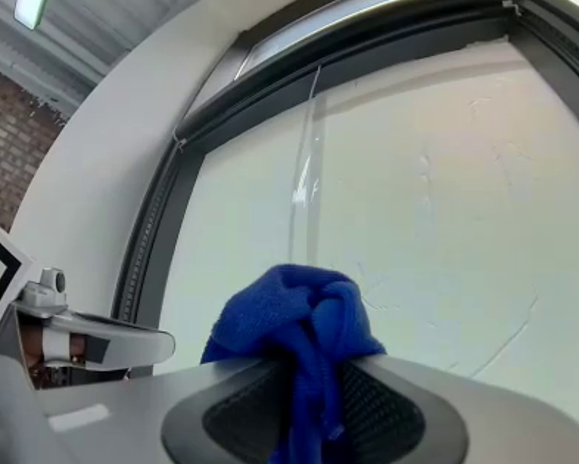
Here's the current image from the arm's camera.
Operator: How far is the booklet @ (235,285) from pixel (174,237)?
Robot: I don't see any booklet in this image.
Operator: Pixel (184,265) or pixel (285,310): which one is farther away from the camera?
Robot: pixel (184,265)
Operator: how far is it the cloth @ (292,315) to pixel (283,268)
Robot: 23 millimetres
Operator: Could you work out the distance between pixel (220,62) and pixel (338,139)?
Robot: 862 millimetres
